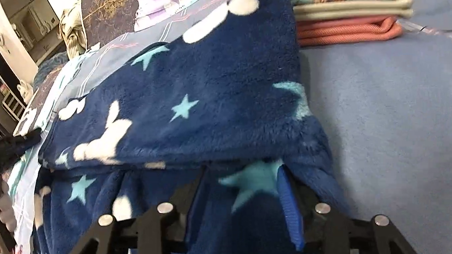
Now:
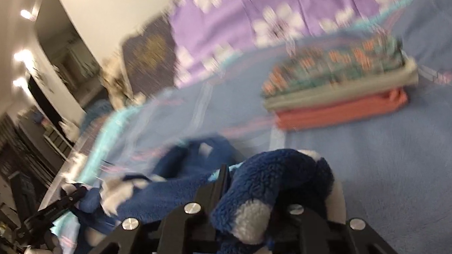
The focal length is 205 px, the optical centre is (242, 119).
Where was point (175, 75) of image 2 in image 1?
[134, 21]
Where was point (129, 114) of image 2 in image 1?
[82, 60]
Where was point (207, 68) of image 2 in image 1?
[168, 11]
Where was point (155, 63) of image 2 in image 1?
[114, 10]
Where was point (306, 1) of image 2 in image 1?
out of view
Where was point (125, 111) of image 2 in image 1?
[79, 57]
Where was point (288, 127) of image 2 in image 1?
hidden
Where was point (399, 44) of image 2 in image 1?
out of view
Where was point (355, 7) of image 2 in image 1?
out of view
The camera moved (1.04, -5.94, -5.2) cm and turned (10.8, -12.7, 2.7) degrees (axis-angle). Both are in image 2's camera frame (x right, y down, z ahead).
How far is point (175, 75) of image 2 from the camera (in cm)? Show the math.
In image 1: (134, 21)
Lens distortion: too large to triangulate
Estimated depth ≈ 108.3 cm
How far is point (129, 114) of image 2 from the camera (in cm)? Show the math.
In image 1: (82, 60)
Lens distortion: too large to triangulate
Estimated depth ≈ 81.2 cm
